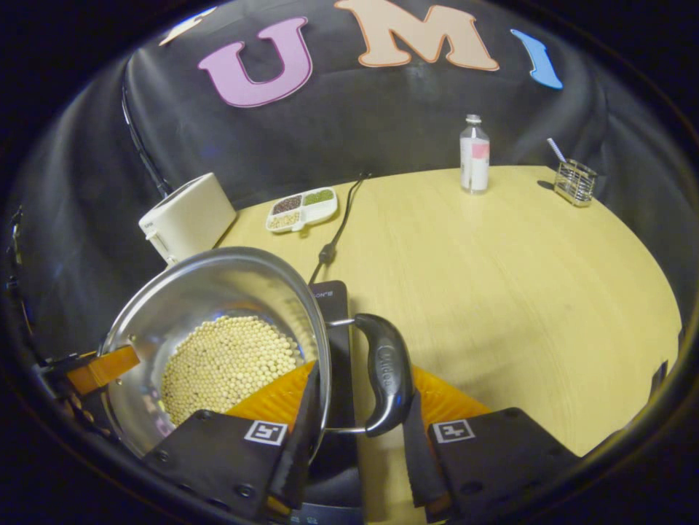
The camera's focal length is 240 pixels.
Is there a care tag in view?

No.

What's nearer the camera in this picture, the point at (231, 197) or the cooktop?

cooktop

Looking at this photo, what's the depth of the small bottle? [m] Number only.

0.373

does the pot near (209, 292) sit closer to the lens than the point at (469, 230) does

Yes.

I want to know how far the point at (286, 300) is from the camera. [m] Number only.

0.193

